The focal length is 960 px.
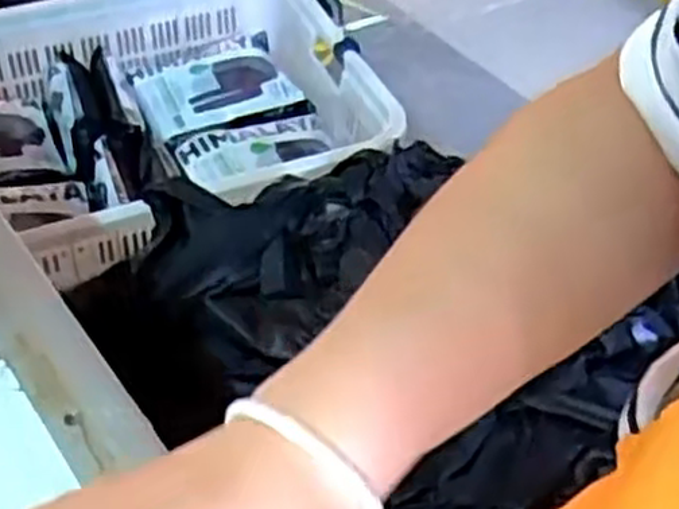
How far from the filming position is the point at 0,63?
5.342ft

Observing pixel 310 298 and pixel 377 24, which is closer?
pixel 310 298

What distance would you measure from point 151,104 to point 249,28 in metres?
0.28

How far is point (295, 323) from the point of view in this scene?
119.3 cm

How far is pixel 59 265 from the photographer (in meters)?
1.37

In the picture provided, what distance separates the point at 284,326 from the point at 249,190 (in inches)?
8.25

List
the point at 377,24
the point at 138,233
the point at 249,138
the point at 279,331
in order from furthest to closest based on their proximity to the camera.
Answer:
the point at 377,24 → the point at 249,138 → the point at 138,233 → the point at 279,331

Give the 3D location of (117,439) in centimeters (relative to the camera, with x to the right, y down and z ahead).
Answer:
(-12.5, 10.4, 53.8)

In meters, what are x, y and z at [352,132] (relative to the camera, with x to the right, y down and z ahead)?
(0.021, -0.205, 1.618)

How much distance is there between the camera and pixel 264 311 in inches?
47.64

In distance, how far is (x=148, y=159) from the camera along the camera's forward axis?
154.7 cm

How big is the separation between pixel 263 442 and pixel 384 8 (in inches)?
85.19

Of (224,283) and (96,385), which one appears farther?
(224,283)

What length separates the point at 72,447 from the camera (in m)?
0.53

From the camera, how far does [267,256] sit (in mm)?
1232

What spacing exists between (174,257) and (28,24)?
0.64 meters

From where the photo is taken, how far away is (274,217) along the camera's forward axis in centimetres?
123.8

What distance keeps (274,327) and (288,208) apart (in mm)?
165

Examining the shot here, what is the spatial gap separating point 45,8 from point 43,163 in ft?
0.84

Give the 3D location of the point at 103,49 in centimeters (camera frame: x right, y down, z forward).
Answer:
(-41.6, -36.2, 167.9)

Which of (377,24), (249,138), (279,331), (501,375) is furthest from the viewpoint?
(377,24)

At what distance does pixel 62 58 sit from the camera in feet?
5.46
